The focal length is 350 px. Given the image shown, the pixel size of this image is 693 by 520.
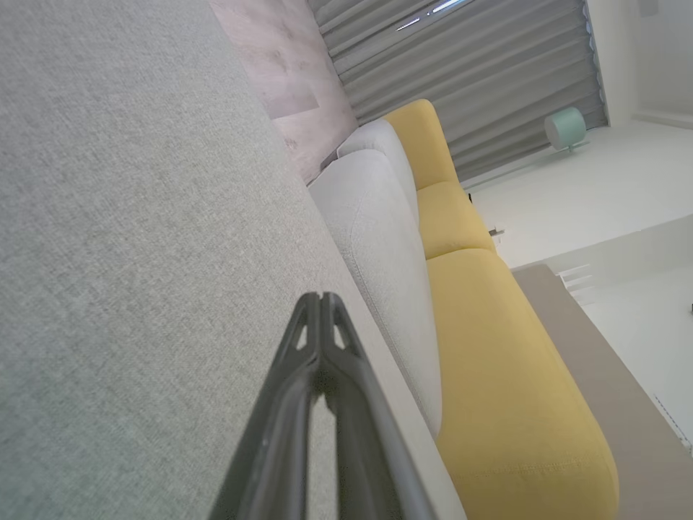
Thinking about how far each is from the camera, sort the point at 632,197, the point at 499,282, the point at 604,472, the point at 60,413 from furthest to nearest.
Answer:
the point at 632,197, the point at 499,282, the point at 604,472, the point at 60,413

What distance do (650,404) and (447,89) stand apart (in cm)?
301.2

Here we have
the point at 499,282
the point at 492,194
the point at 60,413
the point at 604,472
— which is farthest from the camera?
the point at 492,194

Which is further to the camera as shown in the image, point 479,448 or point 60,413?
point 479,448

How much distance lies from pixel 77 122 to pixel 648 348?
78.20 inches

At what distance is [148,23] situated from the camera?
210 mm

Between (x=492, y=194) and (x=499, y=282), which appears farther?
(x=492, y=194)

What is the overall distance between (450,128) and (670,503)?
10.541 feet

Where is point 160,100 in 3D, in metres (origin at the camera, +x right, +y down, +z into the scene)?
(-0.104, -0.089, 0.190)

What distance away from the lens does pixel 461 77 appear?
3.280 meters

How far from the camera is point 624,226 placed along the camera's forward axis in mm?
1877

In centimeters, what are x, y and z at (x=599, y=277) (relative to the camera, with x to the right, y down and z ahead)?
(131.4, 9.3, 191.0)

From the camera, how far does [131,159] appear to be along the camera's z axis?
0.154m

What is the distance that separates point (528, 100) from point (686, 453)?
10.389ft

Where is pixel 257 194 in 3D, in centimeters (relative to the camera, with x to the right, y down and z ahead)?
(-6.6, -4.8, 25.7)

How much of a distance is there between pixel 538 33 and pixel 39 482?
13.000ft

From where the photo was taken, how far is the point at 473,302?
1307mm

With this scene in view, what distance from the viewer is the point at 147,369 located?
126mm

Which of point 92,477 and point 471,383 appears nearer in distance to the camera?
point 92,477

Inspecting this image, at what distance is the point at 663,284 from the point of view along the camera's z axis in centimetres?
177.7

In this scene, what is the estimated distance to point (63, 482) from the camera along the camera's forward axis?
0.298ft

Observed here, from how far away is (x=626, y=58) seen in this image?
302.5 cm

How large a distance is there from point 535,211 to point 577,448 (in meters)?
1.992
